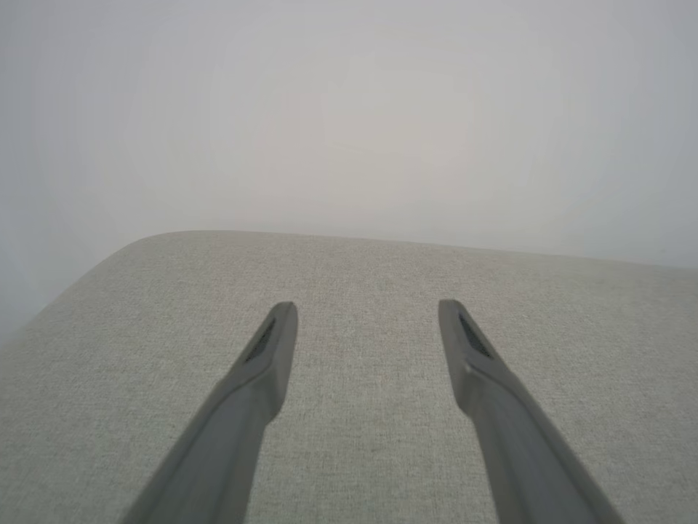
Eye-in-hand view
1. Where along the depth axis is the point at (x=562, y=458), counting from the camera?
The point at (x=562, y=458) sits about 2 inches away.
2. I'm trying to tell which is farther from the camera, the point at (x=33, y=394) or the point at (x=162, y=74).
That would be the point at (x=162, y=74).
3. Tell me the distance from the viewpoint to the point at (x=112, y=136).
About 22 inches from the camera.
4. The point at (x=423, y=482) and the point at (x=627, y=43): which one is nearer to the camera?
The point at (x=423, y=482) is nearer.
5. Say the depth of the point at (x=203, y=351).
About 11 inches from the camera.
6. how far is it the point at (x=162, y=74) to the point at (x=112, y=136)
Close to 5 inches.
7. Based on this photo, what's the distance between the point at (x=627, y=43) and the point at (x=203, y=351)?
Roughly 26 inches.
